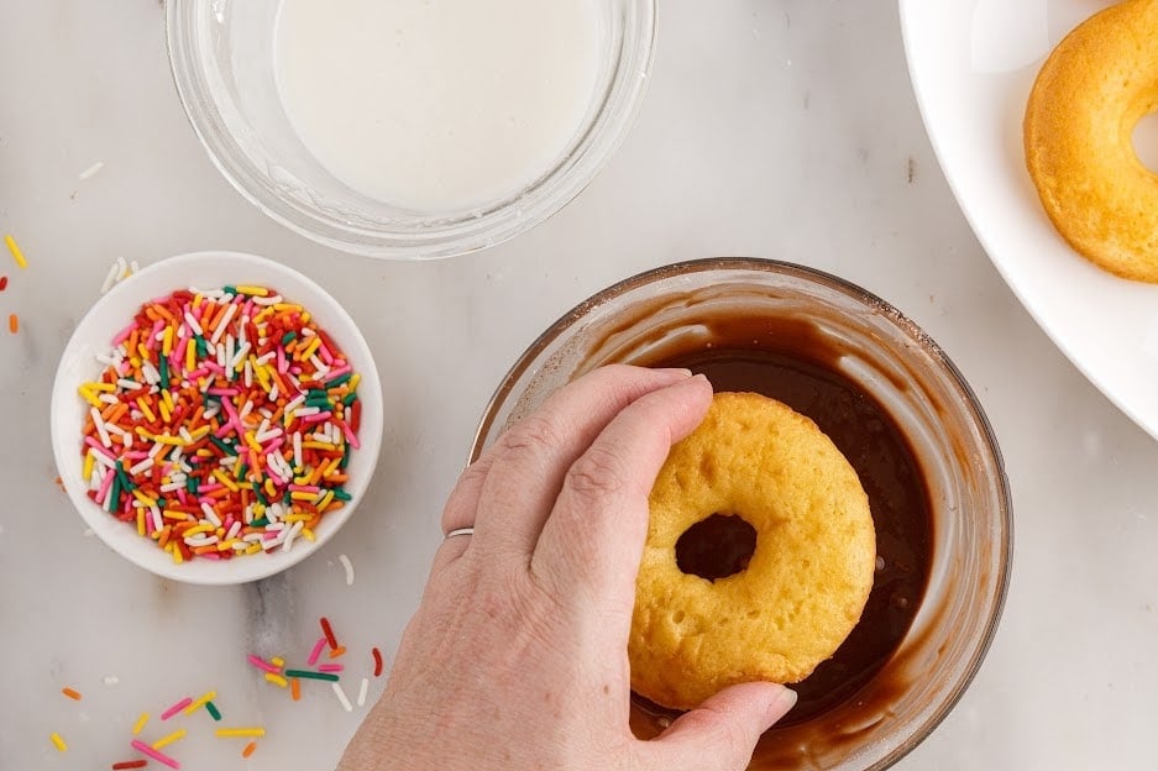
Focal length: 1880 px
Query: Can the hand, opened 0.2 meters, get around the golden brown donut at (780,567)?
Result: yes
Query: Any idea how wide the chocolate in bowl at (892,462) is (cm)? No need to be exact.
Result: I'd say 13 centimeters.
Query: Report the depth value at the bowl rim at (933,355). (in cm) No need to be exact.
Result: 47 centimeters or so.
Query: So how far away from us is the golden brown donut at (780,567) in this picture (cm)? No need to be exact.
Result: It's 45 centimeters away.
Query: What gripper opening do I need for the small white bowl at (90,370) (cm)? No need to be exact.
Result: Close to 9 centimeters.
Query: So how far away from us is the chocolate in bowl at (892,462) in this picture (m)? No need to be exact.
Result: I'd estimate 0.49 meters.
